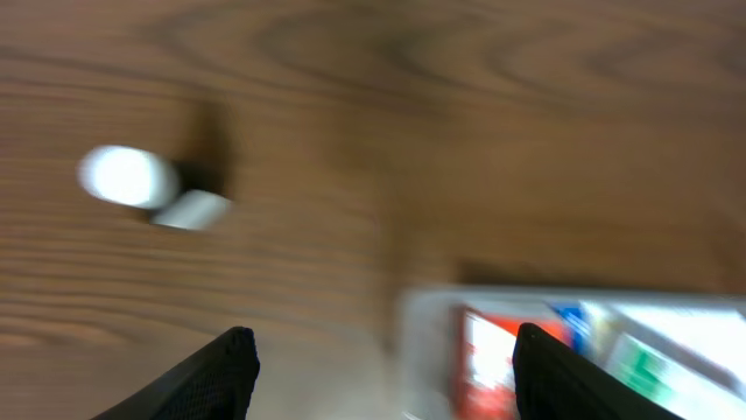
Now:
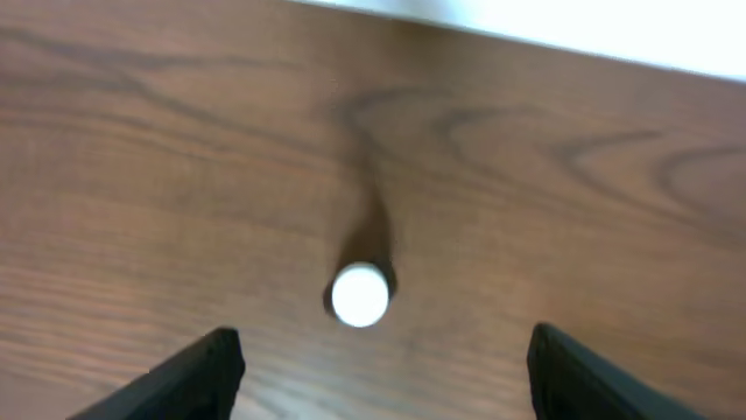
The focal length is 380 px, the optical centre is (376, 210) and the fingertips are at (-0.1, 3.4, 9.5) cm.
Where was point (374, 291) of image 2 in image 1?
[137, 166]
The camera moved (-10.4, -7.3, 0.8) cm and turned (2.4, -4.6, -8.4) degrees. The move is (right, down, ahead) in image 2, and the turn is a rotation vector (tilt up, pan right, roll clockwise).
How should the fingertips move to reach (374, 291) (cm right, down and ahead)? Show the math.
In image 1: (137, 166)
Lens distortion: small
With the camera's turn undone = (137, 166) rotated by (-2.4, 4.6, 8.4) degrees = (186, 153)
Shift in x = 186 - 374 = -188 px
Pixels from centre = 186 - 376 = -190 px
Depth = (focal length * move right - pixels from centre * move ahead) / shift = (380 * (-10.4) - (-190) * 0.8) / (-188) = (-3952 - (-152)) / (-188) = -3800 / (-188) = 20.2 cm
Right of the camera = (x - centre x) * depth / focal length = (374 - 376) * 20.2 / 380 = -0.1 cm
Down from the camera = (y - centre y) * depth / focal length = (291 - 210) * 20.2 / 380 = 4.3 cm
Offset = (right, down, depth) - fingertips = (-0.1, 4.3, 20.2) - (-0.1, 3.4, 9.5) = (0.0, 0.9, 10.7) cm
Would the fingertips close on that exact spot? no
